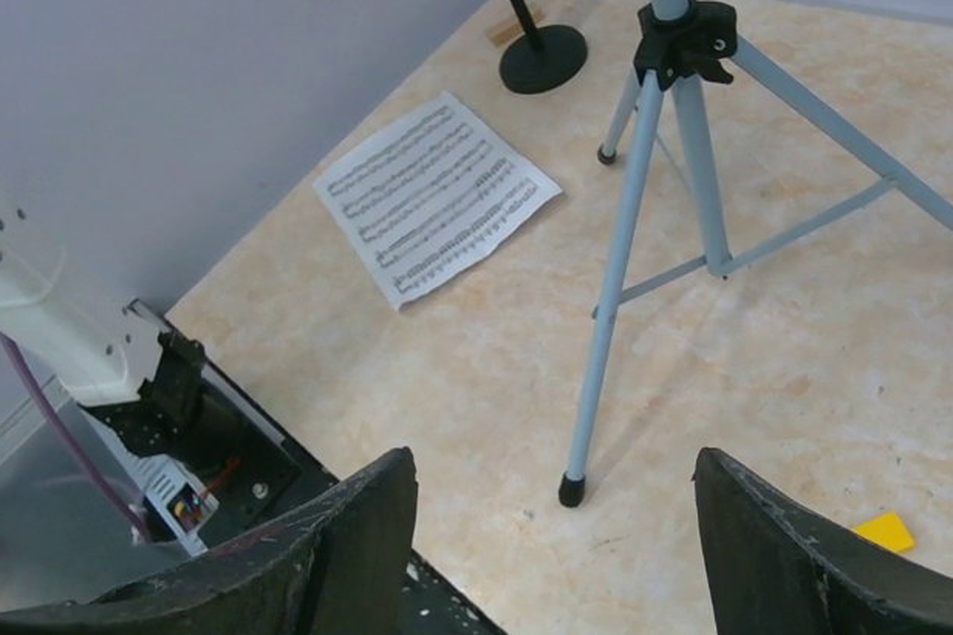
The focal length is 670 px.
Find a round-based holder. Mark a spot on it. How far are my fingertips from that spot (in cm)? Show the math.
Where the fingertips would meet: pixel (555, 458), depth ≈ 14.9 cm
Round-based holder: pixel (542, 59), depth ≈ 81.0 cm
Forward = object depth − fingertip depth = 81.0 − 14.9 = 66.1 cm
Right of the fingertips ≈ -3.3 cm
Down from the fingertips ≈ -39.1 cm
Total distance = √(forward² + right² + down²) = √(66.1² + (-3.3)² + (-39.1)²) = 76.9 cm
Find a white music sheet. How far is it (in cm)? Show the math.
Position in the image: (429, 194)
Opposite edges: (353, 247), (507, 143)
Span in pixels = √((507 − 353)² + (247 − 143)²) = 186 px
Real span ≈ 21.1 cm
Distance = focal length × real span / span in pixels = 670 × 21.1 / 186 = 76.0 cm
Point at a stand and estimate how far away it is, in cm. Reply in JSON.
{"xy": [689, 28], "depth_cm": 35.9}
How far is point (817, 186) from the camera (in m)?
0.61
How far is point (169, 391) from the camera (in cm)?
53.6
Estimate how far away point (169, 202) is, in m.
0.80
